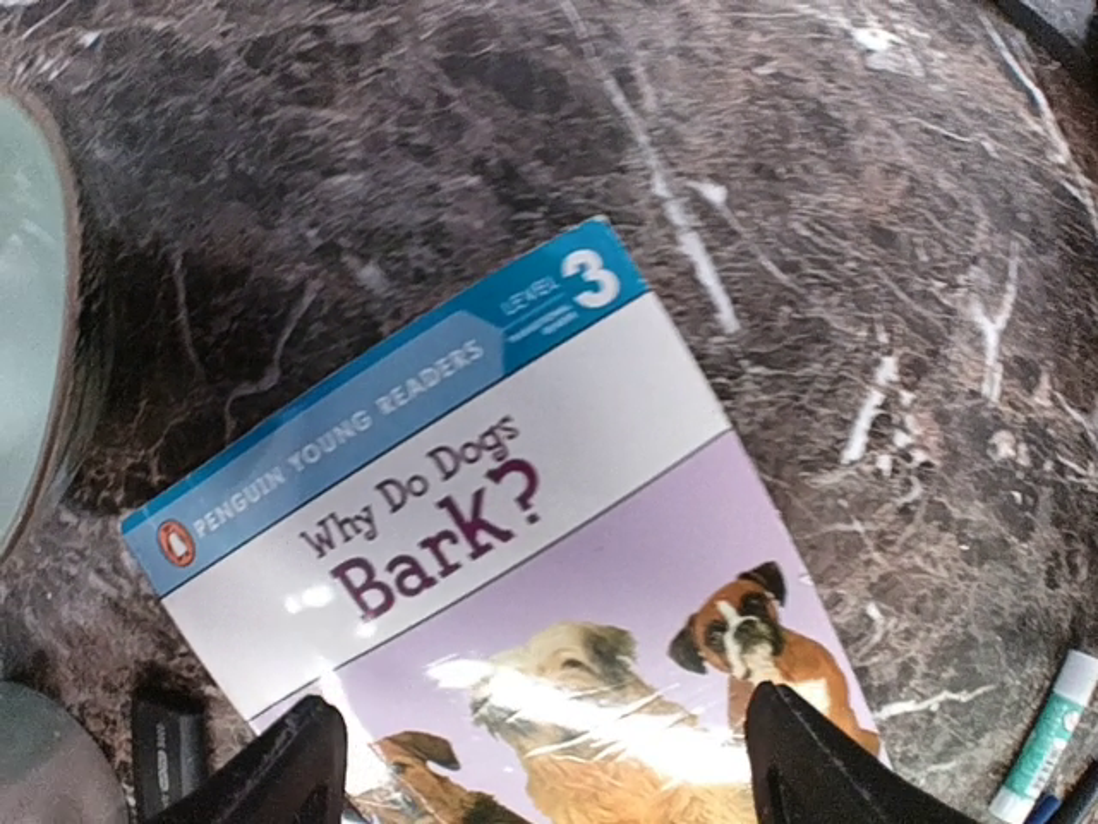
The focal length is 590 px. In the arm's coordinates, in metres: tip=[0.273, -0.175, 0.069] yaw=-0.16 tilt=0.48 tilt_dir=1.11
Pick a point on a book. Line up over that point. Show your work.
Book: pixel (515, 567)
Spot straight below the gripper: (517, 637)
Offset right in the picture ≈ 0.000 m
Offset up in the picture ≈ 0.018 m
Picture right, in the arm's axes = (cos(yaw), sin(yaw)) = (cos(-0.16), sin(-0.16)) = (0.987, -0.159)
Picture up, in the arm's axes = (-sin(yaw), cos(yaw)) = (0.159, 0.987)
Move = offset right * picture right + offset up * picture up = 0.000 * (0.987, -0.159) + 0.018 * (0.159, 0.987) = (0.003, 0.018) m
Target = tip + move = (0.273, -0.175) + (0.003, 0.018) = (0.276, -0.157) m
Length of the move = sqrt(0.003^2 + 0.018^2) = 0.018 m
Lined up before moving (within 0.02 m)? 0.018 < 0.02, so yes
